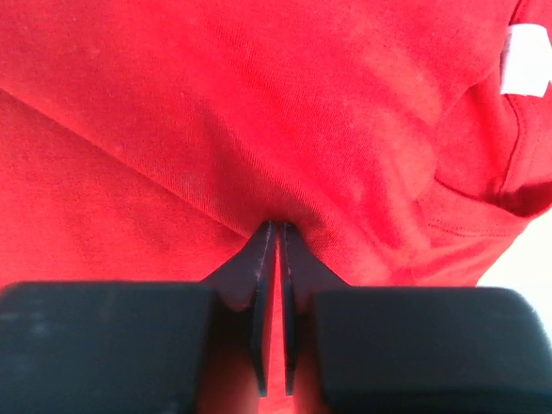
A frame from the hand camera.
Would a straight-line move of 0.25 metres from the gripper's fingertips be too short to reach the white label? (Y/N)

N

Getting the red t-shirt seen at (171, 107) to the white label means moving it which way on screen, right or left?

Right

